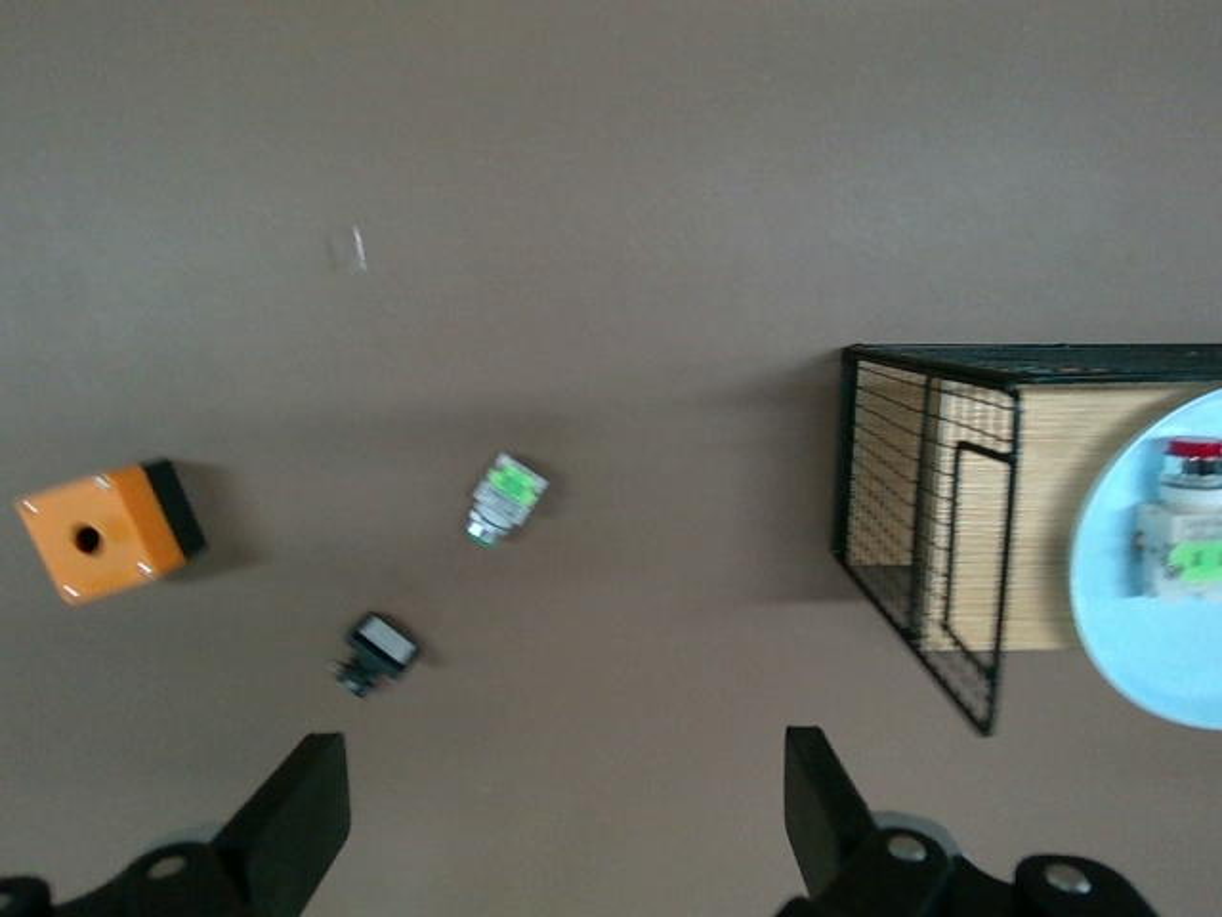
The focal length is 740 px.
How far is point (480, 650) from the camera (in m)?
0.58
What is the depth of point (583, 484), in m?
0.55
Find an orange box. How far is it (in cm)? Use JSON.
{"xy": [117, 530], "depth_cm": 50.4}
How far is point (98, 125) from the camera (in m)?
0.51
